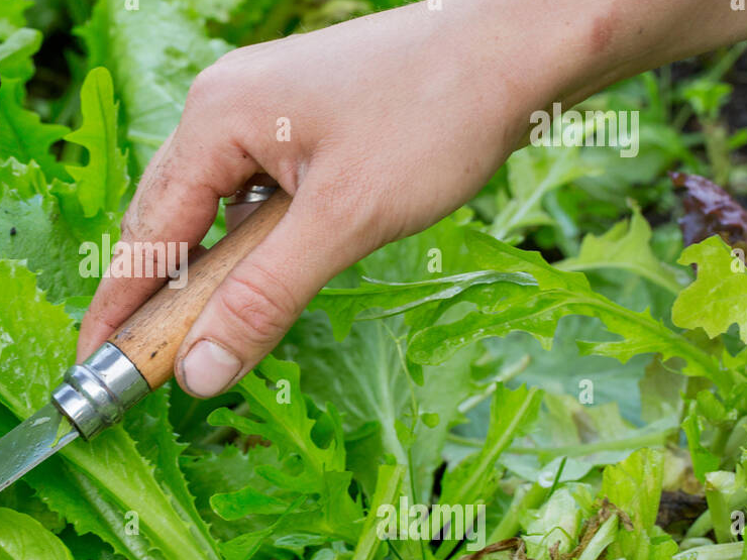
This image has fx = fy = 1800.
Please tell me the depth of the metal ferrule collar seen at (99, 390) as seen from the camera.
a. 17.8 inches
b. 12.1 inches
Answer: a
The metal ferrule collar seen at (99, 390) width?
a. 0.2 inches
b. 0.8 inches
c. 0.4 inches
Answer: b
